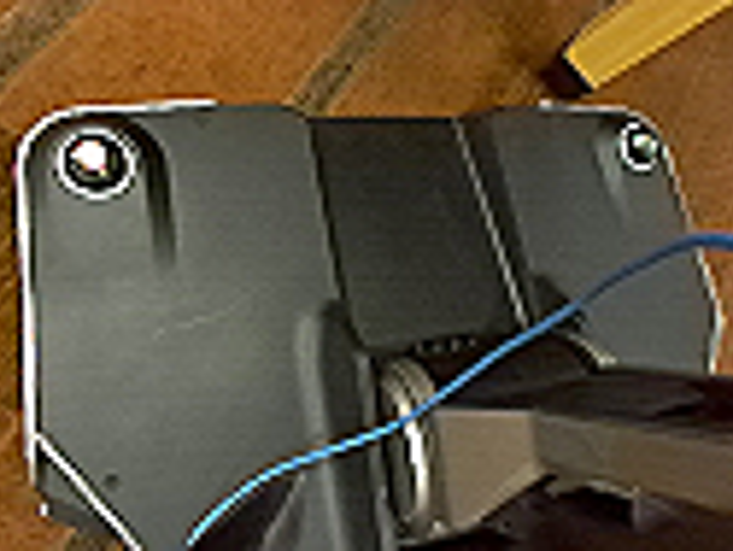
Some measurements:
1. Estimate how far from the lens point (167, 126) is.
437 mm, roughly.
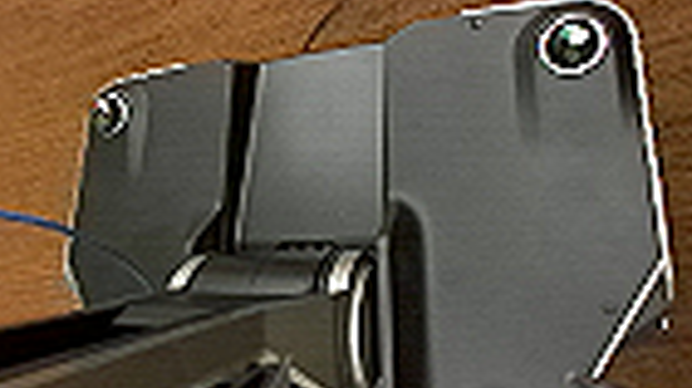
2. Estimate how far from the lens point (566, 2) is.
395 mm, roughly.
